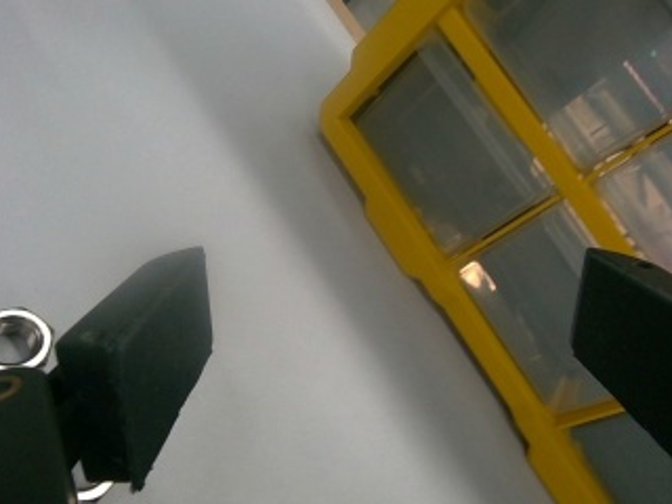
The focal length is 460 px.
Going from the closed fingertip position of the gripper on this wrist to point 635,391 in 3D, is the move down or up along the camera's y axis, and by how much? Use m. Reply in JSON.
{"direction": "down", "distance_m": 0.018}

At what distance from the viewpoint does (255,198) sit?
25.3cm

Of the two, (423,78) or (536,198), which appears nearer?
(536,198)

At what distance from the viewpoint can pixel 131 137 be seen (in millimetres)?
217

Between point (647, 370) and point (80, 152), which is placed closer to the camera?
point (647, 370)

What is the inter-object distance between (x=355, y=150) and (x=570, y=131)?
128 millimetres

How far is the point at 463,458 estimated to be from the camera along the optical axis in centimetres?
25.7

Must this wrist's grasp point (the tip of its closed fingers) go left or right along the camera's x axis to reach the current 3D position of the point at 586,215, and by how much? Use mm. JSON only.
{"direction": "right", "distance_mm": 121}

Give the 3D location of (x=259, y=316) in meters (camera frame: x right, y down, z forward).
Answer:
(-0.036, 0.030, 0.215)

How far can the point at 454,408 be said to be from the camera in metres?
0.275

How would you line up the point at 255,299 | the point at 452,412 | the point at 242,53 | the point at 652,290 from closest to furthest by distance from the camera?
the point at 652,290, the point at 255,299, the point at 452,412, the point at 242,53

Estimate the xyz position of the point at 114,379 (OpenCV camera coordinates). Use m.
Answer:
(-0.031, 0.018, 0.064)

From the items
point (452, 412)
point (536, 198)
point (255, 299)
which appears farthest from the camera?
point (452, 412)

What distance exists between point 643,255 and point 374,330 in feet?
0.489

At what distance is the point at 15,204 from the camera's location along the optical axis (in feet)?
0.552

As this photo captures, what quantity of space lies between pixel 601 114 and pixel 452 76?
81 millimetres

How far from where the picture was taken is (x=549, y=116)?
241 mm

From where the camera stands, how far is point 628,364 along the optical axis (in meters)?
0.080

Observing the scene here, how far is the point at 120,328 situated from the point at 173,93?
0.216 meters

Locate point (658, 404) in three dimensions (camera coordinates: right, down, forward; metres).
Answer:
(0.054, 0.025, 0.074)

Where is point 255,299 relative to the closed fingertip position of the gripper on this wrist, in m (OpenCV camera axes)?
(-0.050, 0.016, 0.107)

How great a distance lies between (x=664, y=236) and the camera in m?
0.228

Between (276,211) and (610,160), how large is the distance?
0.179 m

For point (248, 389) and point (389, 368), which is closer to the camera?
point (248, 389)

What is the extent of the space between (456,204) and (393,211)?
40 millimetres

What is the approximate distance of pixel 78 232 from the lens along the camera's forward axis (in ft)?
0.586

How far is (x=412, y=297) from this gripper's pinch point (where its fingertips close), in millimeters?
196
